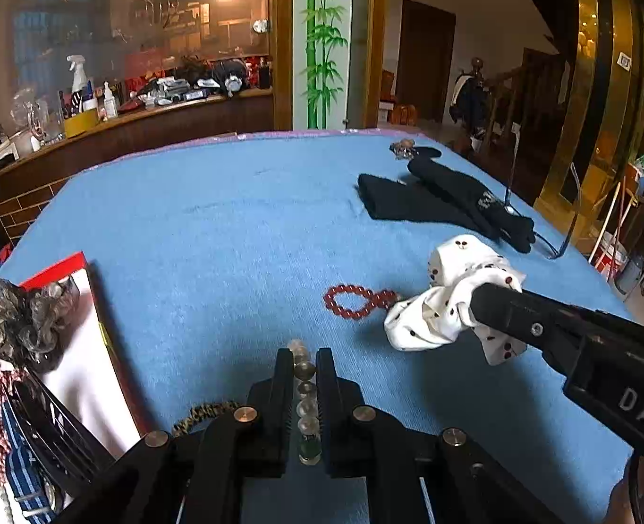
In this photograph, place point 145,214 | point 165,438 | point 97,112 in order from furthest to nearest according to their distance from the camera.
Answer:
1. point 97,112
2. point 145,214
3. point 165,438

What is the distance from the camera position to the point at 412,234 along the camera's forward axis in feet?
1.061

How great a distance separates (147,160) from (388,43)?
4.381m

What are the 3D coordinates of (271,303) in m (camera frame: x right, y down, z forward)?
(-0.041, 0.034, 0.233)

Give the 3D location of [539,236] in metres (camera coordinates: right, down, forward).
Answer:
(0.330, -0.045, 0.349)

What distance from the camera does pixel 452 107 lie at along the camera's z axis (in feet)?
7.720

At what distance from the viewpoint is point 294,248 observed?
0.288m

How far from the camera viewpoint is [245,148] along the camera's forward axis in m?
0.515

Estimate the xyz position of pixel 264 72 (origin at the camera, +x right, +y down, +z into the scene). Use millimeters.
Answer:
(-144, -508, 642)

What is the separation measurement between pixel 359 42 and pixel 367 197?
658 mm

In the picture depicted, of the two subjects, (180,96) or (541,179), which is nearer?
(180,96)

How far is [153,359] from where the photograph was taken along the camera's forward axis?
0.181 m

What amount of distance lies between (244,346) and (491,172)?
2.857m

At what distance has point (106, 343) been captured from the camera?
0.155m

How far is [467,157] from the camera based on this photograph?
8.532 feet

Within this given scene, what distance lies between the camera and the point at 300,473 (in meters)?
0.134

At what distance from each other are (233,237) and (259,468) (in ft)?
0.856

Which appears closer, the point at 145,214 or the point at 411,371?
the point at 411,371

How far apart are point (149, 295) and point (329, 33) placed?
89.0 centimetres

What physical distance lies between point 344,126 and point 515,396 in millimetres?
940

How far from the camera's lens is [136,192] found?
379mm

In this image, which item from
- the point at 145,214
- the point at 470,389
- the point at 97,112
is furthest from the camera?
the point at 97,112
